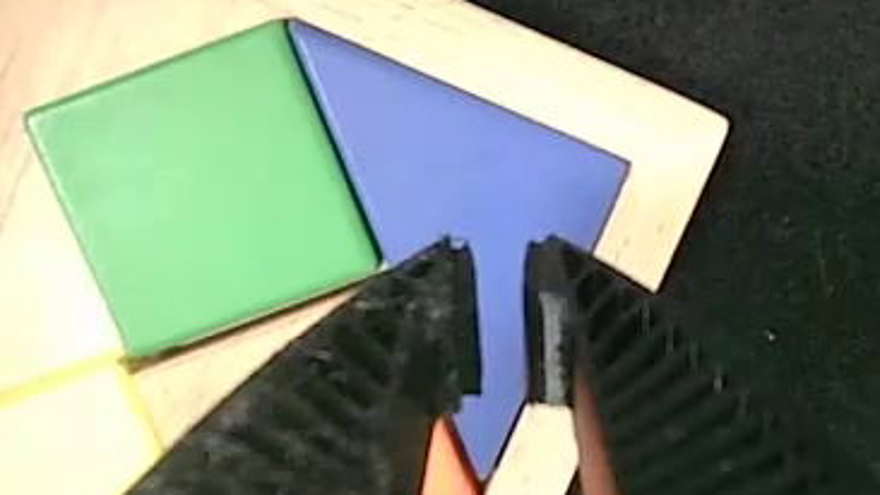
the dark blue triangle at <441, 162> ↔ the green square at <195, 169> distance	3 centimetres
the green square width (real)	4 centimetres
